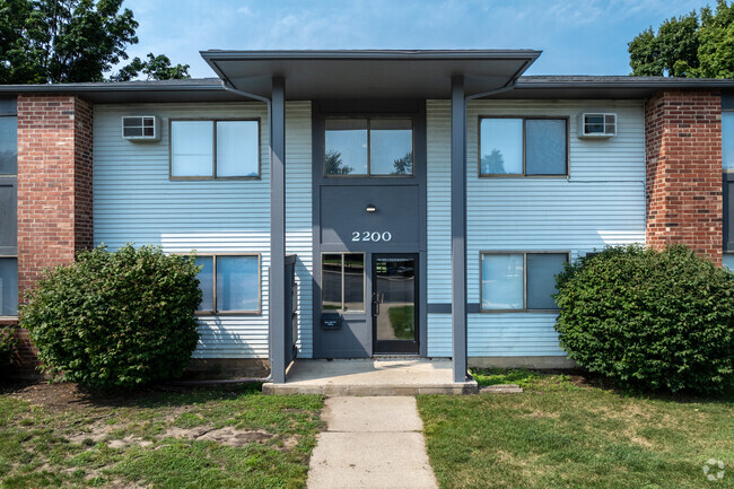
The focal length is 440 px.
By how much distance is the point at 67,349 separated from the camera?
620cm

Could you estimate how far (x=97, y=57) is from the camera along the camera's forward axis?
1906 centimetres

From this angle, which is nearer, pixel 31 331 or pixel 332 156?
pixel 31 331

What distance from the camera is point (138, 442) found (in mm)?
5031

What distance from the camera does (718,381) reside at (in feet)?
20.2

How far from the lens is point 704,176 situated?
7562mm

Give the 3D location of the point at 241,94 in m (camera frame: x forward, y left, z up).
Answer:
(7.07, 2.04, 2.43)

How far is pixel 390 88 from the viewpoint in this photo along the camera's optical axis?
24.4 ft

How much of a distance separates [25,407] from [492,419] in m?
6.52

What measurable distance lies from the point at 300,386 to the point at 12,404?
4128 millimetres

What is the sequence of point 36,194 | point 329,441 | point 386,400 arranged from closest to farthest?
point 329,441 < point 386,400 < point 36,194

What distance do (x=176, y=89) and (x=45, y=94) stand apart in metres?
2.34

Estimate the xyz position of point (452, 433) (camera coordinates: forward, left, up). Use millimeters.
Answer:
(5180, -1010, -2234)

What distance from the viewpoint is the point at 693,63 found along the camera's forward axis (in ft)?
70.4

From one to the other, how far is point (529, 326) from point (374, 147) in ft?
14.4

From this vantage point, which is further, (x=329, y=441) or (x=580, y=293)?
(x=580, y=293)

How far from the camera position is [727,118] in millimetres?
7816

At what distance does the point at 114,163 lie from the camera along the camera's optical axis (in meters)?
8.12

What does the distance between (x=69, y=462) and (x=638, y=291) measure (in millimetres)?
7428

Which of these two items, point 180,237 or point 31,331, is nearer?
point 31,331

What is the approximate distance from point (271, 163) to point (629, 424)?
6044 millimetres

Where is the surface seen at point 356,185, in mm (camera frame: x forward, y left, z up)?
(8102, 199, 1088)

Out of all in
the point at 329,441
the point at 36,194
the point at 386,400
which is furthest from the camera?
the point at 36,194
